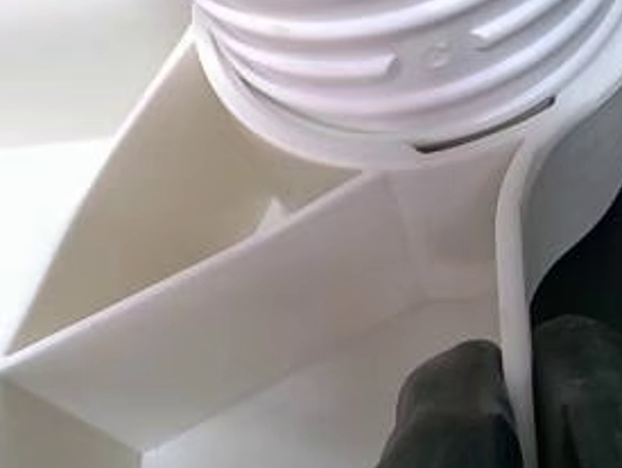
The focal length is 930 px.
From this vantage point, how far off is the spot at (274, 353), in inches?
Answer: approximately 5.4 inches
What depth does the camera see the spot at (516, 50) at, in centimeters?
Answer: approximately 9.5 centimeters
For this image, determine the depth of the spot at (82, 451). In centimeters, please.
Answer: approximately 13.6 centimeters
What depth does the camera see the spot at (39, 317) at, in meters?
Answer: approximately 0.133 meters
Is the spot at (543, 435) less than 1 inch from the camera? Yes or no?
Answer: no
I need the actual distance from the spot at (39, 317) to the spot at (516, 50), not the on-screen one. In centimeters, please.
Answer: approximately 7.6 centimeters
